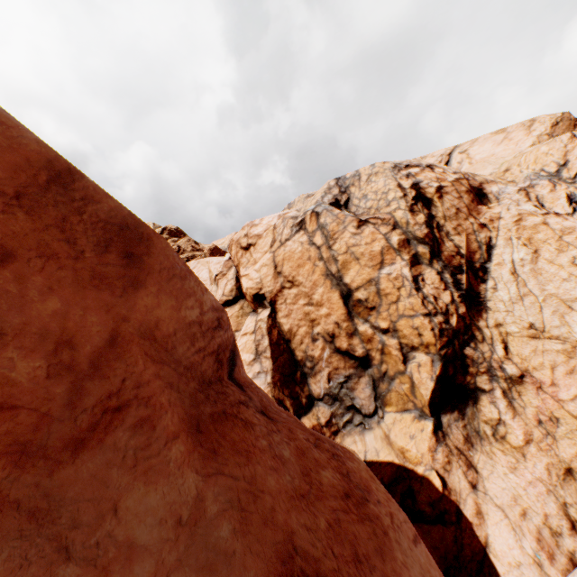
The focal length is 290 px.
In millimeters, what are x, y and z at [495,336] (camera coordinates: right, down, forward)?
(12192, 2842, 17000)

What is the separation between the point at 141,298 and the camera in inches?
86.7

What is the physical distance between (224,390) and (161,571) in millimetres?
1641

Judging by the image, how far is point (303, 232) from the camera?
2133cm

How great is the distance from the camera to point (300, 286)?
68.0ft

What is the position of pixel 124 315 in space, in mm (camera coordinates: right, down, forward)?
(-1163, 189, 2051)

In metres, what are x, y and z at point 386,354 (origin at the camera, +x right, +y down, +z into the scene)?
(5.94, 4.03, 17.53)

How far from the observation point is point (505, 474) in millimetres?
13867

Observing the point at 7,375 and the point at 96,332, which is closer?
the point at 7,375

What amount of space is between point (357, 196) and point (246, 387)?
2023 cm

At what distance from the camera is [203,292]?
288 centimetres

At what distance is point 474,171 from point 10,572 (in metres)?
36.8

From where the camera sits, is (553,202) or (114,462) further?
(553,202)

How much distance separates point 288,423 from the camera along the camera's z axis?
3.84 m

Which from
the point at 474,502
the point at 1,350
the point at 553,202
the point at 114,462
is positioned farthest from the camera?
the point at 553,202

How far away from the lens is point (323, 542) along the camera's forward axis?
2299mm

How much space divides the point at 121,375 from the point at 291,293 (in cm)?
1920

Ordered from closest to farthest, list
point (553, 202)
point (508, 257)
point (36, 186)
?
point (36, 186)
point (508, 257)
point (553, 202)

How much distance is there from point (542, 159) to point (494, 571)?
26.7 metres

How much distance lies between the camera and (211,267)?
40.2 m

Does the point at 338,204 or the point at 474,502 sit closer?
the point at 474,502

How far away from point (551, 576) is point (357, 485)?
14398mm

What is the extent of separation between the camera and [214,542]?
169 cm
